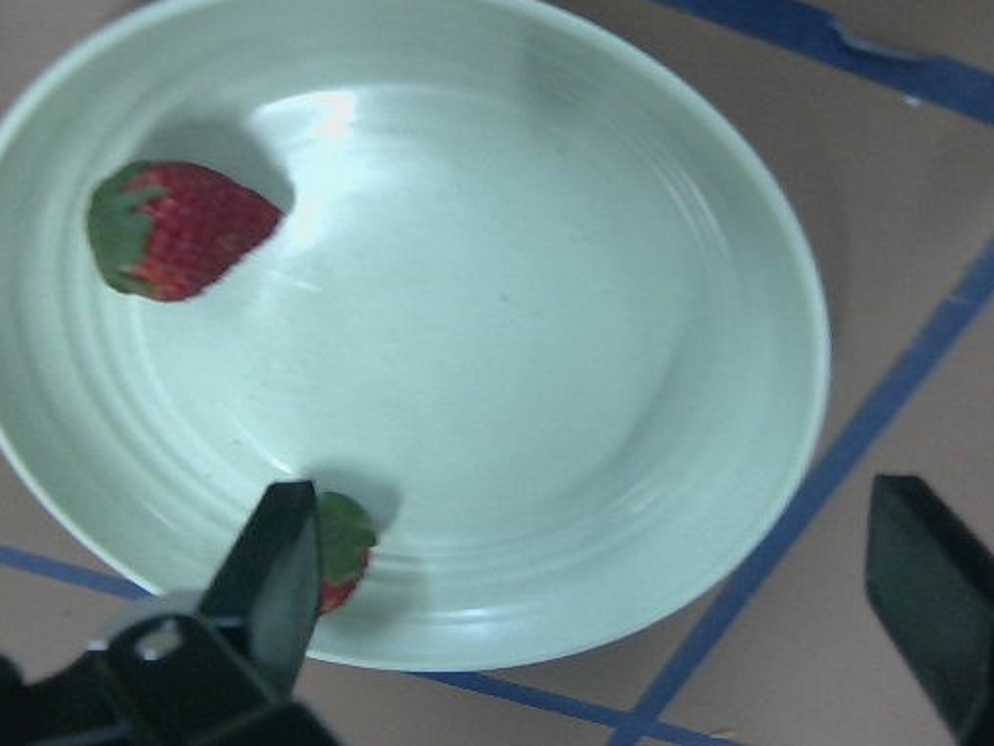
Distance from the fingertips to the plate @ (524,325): seven centimetres.
